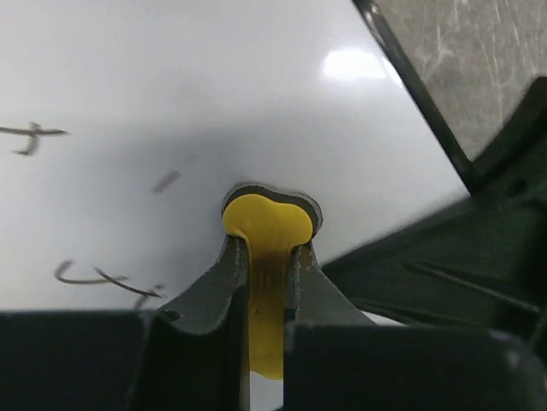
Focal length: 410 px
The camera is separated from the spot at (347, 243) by 15.3 cm.
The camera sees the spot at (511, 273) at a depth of 14.6 cm.
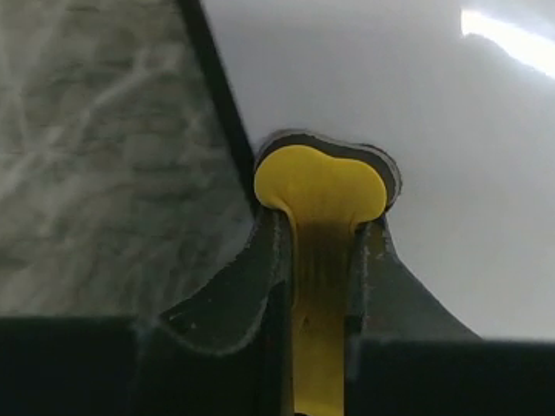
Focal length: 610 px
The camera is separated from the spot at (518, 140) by 13.4 cm.
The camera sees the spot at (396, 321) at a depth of 7.9 cm.
